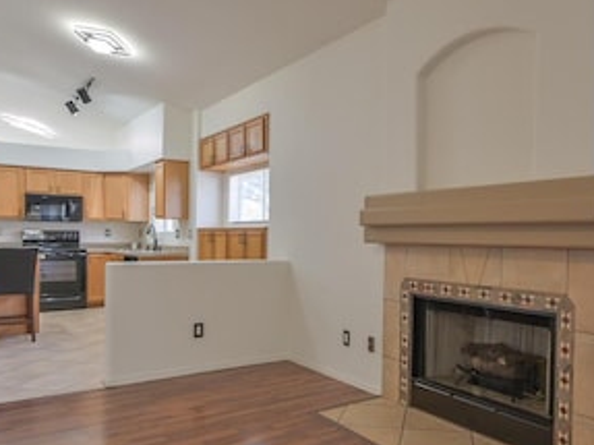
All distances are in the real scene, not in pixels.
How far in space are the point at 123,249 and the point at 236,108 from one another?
146 inches

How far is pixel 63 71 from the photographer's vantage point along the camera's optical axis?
676 cm

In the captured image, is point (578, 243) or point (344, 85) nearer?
point (578, 243)

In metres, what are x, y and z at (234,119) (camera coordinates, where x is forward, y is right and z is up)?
(6.03, -0.63, 1.14)

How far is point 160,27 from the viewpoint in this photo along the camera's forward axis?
189 inches

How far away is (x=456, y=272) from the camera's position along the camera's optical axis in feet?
9.85

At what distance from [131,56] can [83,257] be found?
3.57 m

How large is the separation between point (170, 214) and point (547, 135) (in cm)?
553

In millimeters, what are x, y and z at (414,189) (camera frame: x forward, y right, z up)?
(3296, 784, 210)

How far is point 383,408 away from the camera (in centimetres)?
330

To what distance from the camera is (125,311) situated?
4.11 metres

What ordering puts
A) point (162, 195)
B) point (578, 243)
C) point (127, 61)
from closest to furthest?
point (578, 243) < point (127, 61) < point (162, 195)

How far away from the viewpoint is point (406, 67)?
11.1 ft

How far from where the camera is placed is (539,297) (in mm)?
2477

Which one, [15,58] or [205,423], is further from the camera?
[15,58]

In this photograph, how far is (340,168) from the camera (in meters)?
4.18

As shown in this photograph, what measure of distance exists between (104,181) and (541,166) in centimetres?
762

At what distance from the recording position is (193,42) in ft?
16.1

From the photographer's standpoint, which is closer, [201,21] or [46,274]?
[201,21]

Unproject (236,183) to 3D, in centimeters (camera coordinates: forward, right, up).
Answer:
(666, -68, 47)

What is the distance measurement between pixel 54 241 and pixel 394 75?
6.83 m

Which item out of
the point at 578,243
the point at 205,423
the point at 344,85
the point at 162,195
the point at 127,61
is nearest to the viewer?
the point at 578,243

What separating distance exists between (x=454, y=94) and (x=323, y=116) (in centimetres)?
147
